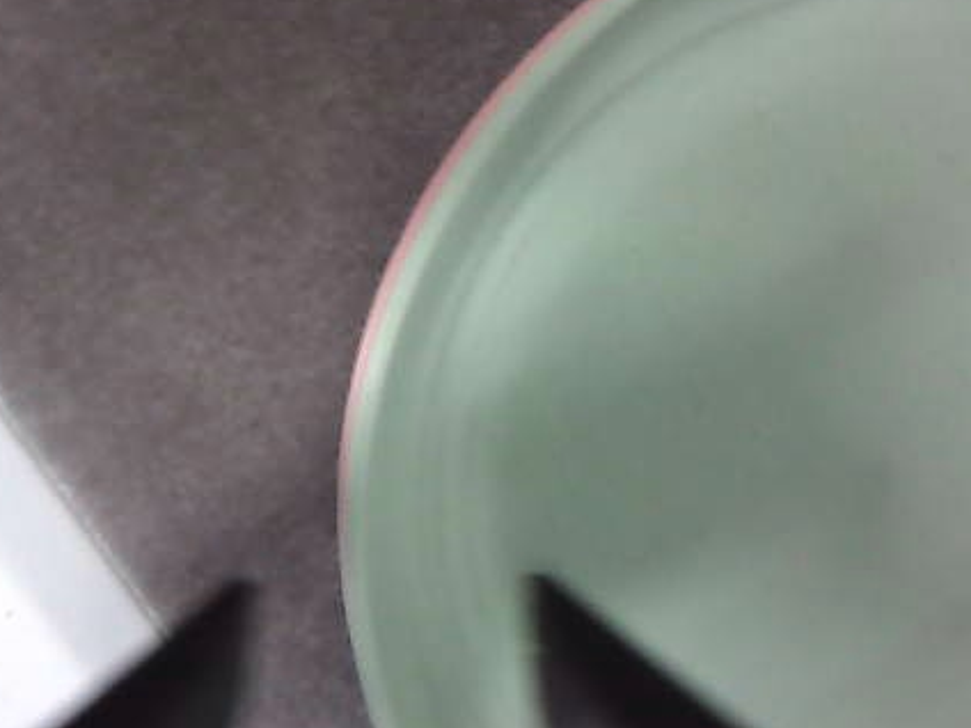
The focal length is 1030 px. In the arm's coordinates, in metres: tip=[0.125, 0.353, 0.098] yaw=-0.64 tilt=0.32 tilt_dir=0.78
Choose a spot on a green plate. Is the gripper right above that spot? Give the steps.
Green plate: pixel (782, 346)
Spot straight below the gripper: (376, 523)
Offset right in the picture ≈ 0.078 m
Offset up in the picture ≈ 0.029 m
Picture right, in the arm's axes = (cos(yaw), sin(yaw)) = (cos(-0.64), sin(-0.64)) = (0.802, -0.597)
Picture up, in the arm's axes = (-sin(yaw), cos(yaw)) = (0.597, 0.802)
Move = offset right * picture right + offset up * picture up = 0.078 * (0.802, -0.597) + 0.029 * (0.597, 0.802) = (0.080, -0.023) m
New position = tip + move = (0.125, 0.353) + (0.080, -0.023) = (0.205, 0.330) m
Length of the move = sqrt(0.080^2 + (-0.023)^2) = 0.083 m
Lined up (within 0.02 m)? 0.083 >= 0.02, so no
